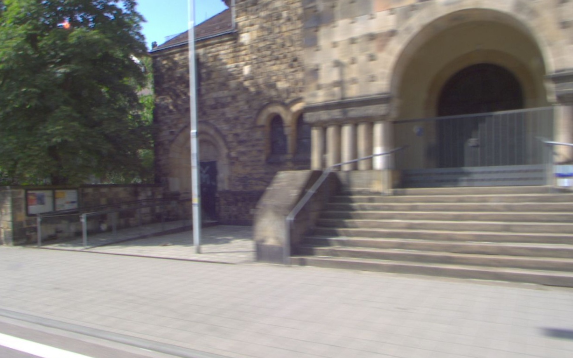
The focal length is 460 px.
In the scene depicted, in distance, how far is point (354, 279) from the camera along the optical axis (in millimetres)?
7582

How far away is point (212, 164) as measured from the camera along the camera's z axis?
1796 cm

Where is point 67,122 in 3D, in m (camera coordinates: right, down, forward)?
(-6.09, -1.53, 12.32)

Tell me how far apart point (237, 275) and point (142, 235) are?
21.5ft

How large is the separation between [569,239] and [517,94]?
5.79 m

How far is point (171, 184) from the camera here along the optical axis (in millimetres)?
18406

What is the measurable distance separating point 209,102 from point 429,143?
30.0 feet

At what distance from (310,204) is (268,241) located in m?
1.35

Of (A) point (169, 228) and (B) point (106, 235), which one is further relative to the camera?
(A) point (169, 228)

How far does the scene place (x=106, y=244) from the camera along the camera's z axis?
12.4 metres

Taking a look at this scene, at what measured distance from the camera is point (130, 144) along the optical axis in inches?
590

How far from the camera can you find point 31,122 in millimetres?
12679

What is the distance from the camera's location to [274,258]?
9145 millimetres

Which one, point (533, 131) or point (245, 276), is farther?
point (533, 131)

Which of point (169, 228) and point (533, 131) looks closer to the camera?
point (533, 131)

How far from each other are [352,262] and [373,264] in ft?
1.26

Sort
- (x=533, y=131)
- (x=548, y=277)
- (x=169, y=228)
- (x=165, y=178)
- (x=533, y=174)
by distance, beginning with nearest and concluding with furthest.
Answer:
(x=548, y=277)
(x=533, y=174)
(x=533, y=131)
(x=169, y=228)
(x=165, y=178)

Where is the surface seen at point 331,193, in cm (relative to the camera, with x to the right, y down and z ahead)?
(105, 35, 1109)

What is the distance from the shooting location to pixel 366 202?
10632 mm

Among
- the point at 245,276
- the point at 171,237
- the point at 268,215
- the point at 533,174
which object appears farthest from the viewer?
the point at 171,237

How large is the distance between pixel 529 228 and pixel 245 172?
10.3 m

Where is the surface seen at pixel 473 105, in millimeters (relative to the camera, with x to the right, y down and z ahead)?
(5015, -1884, 12965)

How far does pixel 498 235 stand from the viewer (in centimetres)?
827
